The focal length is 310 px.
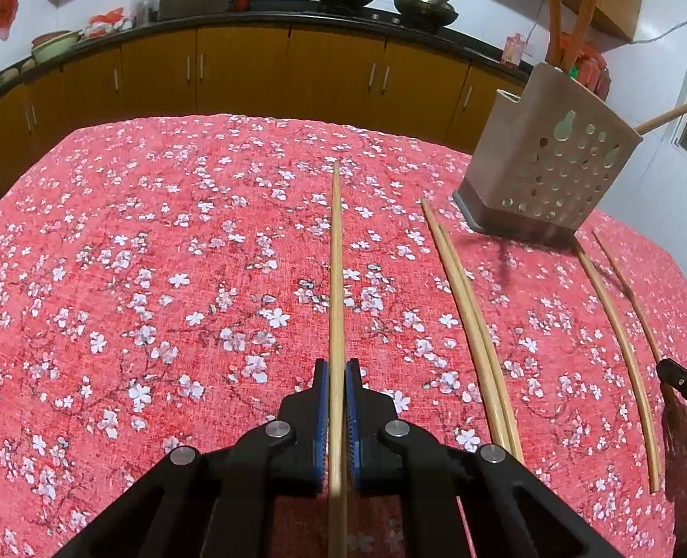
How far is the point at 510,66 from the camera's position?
4.362ft

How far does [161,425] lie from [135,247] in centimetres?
10.9

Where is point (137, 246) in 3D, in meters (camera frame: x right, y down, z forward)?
(-0.123, -0.021, 0.155)

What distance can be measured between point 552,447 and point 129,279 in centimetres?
24.5

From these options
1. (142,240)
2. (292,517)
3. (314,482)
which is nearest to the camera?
(314,482)

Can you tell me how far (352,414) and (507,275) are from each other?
167 millimetres

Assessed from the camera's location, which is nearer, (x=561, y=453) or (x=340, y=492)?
(x=340, y=492)

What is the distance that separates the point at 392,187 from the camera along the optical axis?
0.24m

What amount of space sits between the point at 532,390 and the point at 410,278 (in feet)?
0.32

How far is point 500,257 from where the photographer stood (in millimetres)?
210

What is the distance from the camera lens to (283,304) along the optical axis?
0.15 m

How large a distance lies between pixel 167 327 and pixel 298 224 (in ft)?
0.33

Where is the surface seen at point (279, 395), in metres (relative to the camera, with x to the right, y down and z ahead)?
(-0.026, 0.047, 0.118)

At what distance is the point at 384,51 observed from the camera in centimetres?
97.9

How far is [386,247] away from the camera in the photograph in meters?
0.19

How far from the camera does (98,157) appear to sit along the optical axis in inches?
8.48

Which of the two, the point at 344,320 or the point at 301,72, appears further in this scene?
the point at 301,72

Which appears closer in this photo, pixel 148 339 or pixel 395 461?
pixel 395 461

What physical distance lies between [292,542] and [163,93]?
149.2cm

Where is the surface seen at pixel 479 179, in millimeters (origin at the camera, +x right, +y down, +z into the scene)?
(107, -79, 218)

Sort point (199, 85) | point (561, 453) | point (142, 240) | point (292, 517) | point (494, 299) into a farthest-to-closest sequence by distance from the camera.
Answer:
point (199, 85)
point (494, 299)
point (142, 240)
point (561, 453)
point (292, 517)

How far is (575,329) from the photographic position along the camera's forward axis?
0.17 m

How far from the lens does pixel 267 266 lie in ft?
0.53
